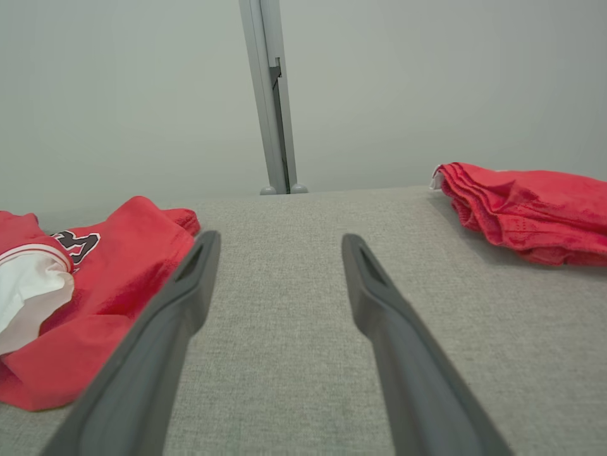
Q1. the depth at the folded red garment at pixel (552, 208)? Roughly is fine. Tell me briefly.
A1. Close to 23 cm.

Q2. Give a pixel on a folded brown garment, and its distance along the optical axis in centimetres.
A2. I can't see the folded brown garment here.

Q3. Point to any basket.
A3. I can't spot any basket.

